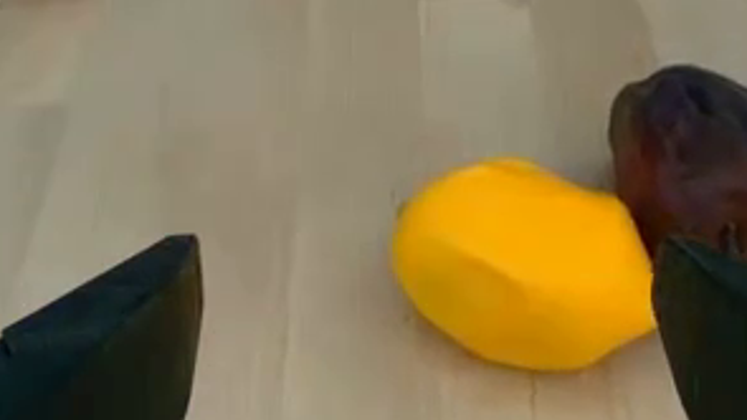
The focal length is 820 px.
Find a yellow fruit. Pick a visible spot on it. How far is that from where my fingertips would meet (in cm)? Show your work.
Where the fingertips would meet: pixel (419, 273), depth ~ 11.0 cm
Yellow fruit: pixel (520, 256), depth ~ 23.7 cm
Ahead = object depth - fingertip depth = 23.7 - 11.0 = 12.7 cm
Right of the fingertips ~ 4.1 cm
Down from the fingertips ~ 1.8 cm
Straight-line distance = sqrt(ahead**2 + right**2 + down**2) = sqrt(12.7**2 + 4.1**2 + 1.8**2) = 13.5 cm
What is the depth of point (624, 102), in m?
0.274
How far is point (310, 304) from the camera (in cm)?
27.1
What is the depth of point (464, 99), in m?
0.330
